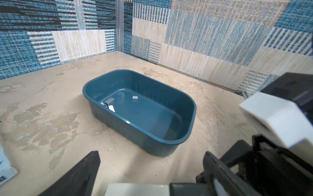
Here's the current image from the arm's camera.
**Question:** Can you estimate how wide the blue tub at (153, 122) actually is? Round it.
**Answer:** 16 cm wide.

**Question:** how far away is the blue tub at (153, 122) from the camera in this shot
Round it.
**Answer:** Around 28 cm.

